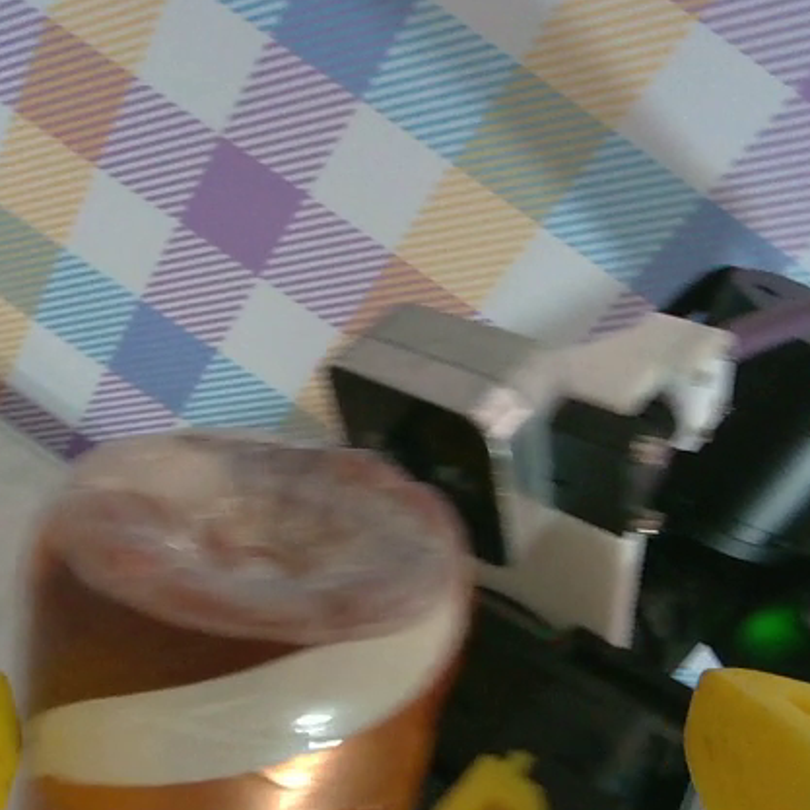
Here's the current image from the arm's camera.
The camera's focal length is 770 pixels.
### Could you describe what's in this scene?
A rounded amber object with a pale band around it and a cloudy, flat end is in the foreground, next to a white and black item and some dark objects with a small green glow. Behind them is a surface with a checked pattern in purple, blue, yellow and white. Yellow parts show along the bottom of the view, and the picture is a little blurry.

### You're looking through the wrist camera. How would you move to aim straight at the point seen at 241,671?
left 0.011 m; up 0.016 m

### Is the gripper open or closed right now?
The gripper looks open, with its yellow fingertips far apart at the left and right edges.

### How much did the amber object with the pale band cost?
Can't tell from the photo.

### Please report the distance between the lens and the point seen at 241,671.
roughly 0.077 m

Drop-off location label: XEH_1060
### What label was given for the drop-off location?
The drop-off location label is XEH_1060.

